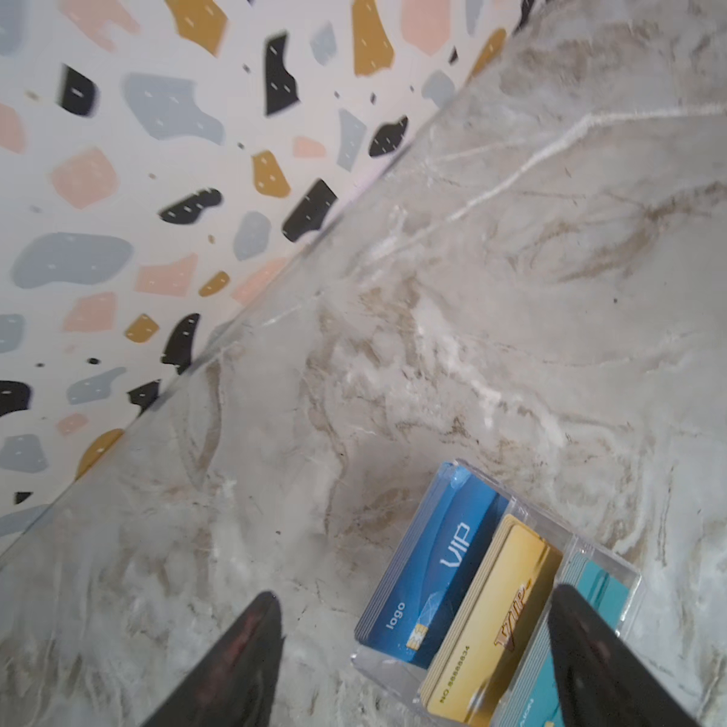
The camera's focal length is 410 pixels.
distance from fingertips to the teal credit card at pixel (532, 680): 127 millimeters
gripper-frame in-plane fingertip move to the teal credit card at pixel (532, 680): right 55 millimeters, down 105 millimeters
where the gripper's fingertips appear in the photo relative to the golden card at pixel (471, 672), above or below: above
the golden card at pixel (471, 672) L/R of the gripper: right
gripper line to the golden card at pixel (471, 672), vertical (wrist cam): down 107 millimeters
